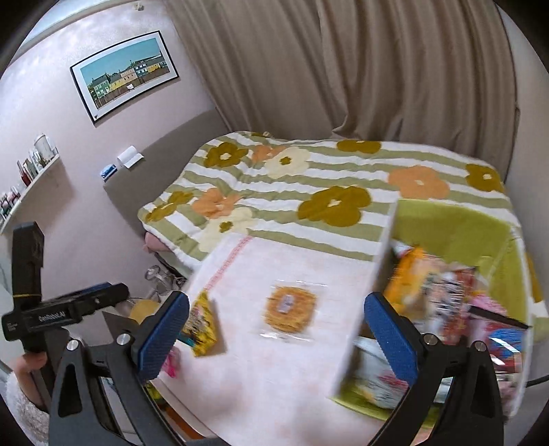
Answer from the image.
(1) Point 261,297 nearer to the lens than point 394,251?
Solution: No
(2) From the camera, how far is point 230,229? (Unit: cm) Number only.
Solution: 86.3
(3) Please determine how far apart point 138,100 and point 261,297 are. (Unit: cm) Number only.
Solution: 153.3
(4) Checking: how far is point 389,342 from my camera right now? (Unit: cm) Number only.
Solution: 7.5
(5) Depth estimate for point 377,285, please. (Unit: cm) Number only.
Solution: 24.3
